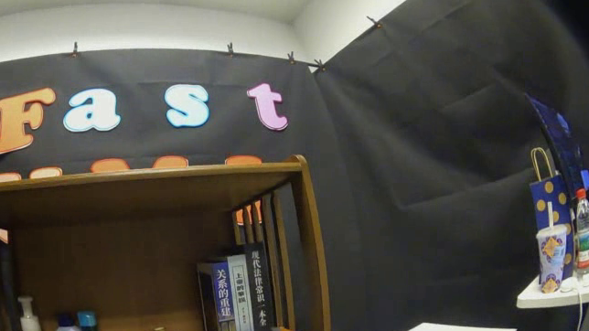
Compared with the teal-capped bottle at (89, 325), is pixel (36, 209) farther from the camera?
No
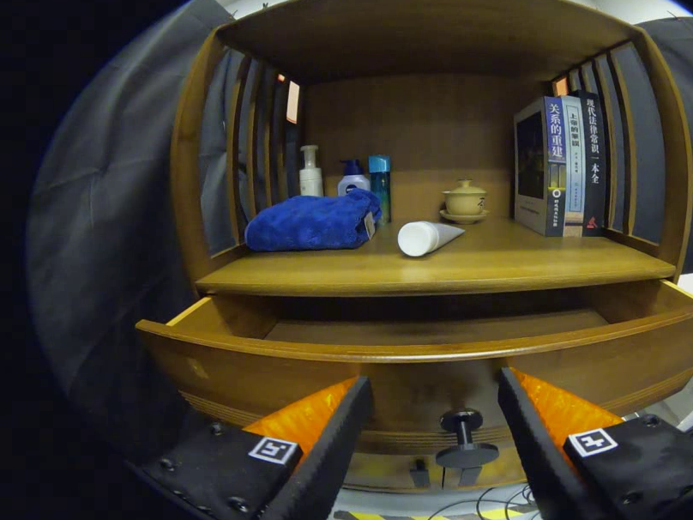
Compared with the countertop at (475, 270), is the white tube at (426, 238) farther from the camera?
Yes
